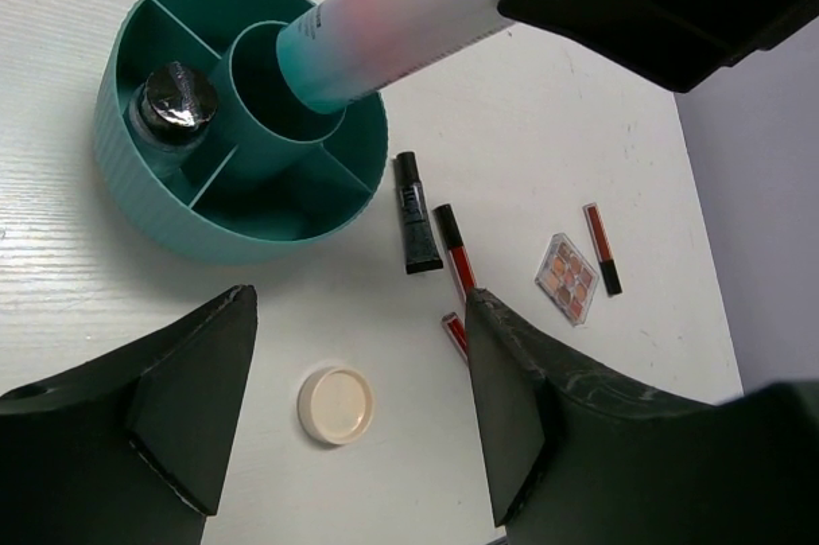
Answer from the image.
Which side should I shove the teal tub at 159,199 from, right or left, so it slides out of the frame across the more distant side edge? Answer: left
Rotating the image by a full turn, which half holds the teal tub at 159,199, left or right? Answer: left
